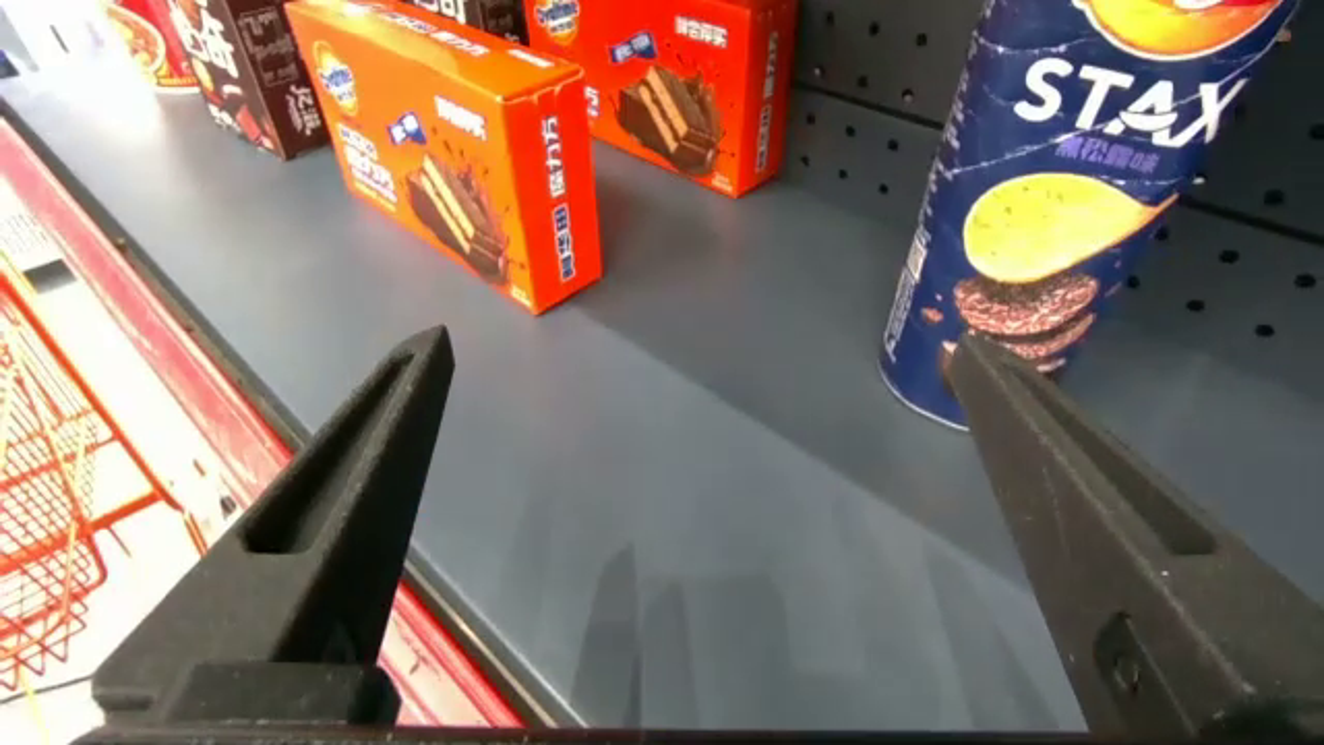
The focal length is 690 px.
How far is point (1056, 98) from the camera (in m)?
0.20
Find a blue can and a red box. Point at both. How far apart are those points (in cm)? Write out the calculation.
Blue can: at (1101, 85), depth ≈ 19.1 cm
Red box: at (458, 123), depth ≈ 28.9 cm
Gap in the image plane ≈ 21.1 cm
Depth gap = 28.9 - 19.1 = 9.8 cm
Straight-line distance = sqrt(gap in the image plane^2 + depth gap^2) = sqrt(21.1^2 + 9.8^2) = 23.3 cm
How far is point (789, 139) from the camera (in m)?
0.41
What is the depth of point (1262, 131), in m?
0.27
